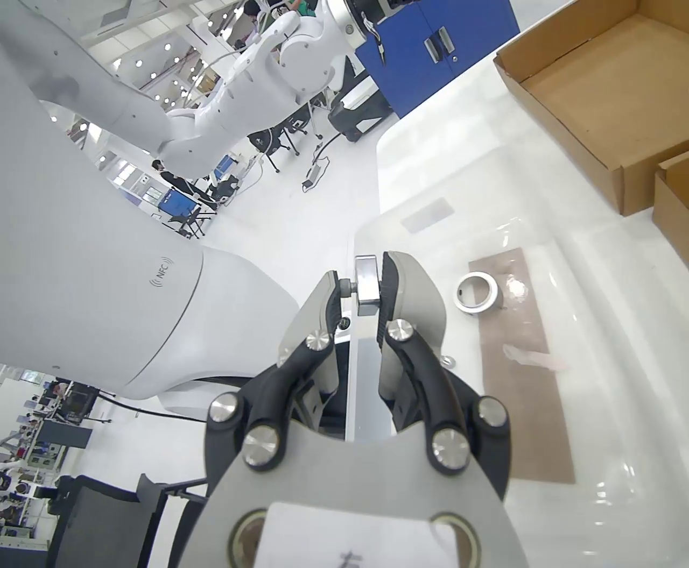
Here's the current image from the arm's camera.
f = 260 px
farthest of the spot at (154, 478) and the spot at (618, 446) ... The spot at (154, 478)
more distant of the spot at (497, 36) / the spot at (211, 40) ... The spot at (211, 40)
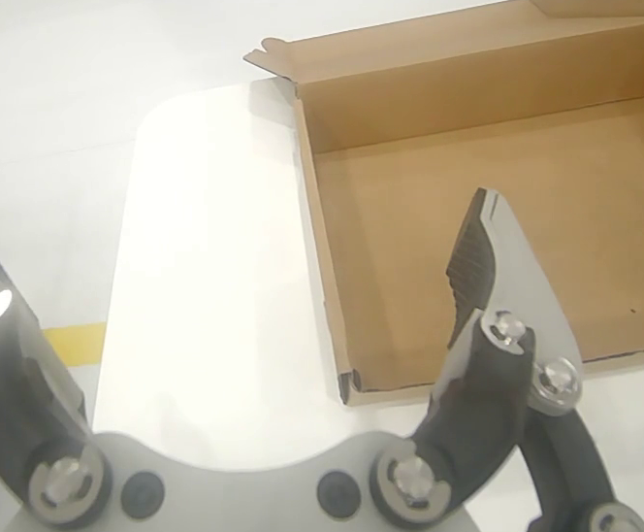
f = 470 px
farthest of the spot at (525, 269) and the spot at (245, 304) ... The spot at (245, 304)
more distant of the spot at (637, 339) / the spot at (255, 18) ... The spot at (255, 18)
